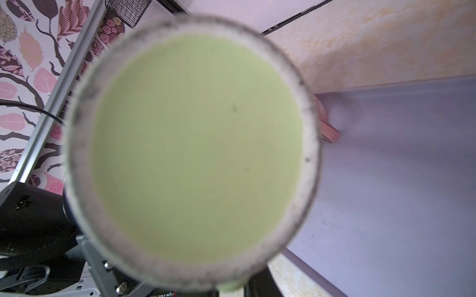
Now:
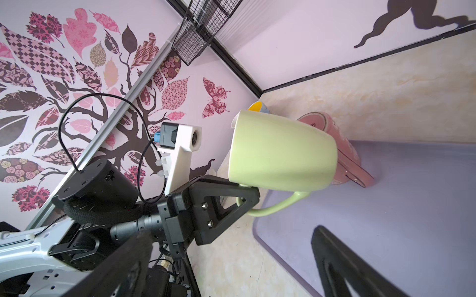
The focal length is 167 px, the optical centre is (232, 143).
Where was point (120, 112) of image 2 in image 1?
[59, 98]
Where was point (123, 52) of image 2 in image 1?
[39, 18]
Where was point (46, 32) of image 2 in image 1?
out of view
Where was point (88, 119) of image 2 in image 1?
[18, 113]
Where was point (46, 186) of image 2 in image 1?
out of view
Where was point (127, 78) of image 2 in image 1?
[55, 53]
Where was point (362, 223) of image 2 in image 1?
[329, 179]
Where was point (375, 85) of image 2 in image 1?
[341, 27]
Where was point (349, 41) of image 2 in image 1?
out of view
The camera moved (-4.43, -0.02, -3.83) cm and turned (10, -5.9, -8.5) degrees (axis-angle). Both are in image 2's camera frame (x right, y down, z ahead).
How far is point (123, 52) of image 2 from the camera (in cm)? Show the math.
In image 1: (39, 18)
Lens distortion: small, but non-square pixels can throw off triangulation
Depth ≈ 63.9 cm
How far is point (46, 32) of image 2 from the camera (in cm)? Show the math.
In image 1: out of view, so can't triangulate
Depth ≈ 53.8 cm
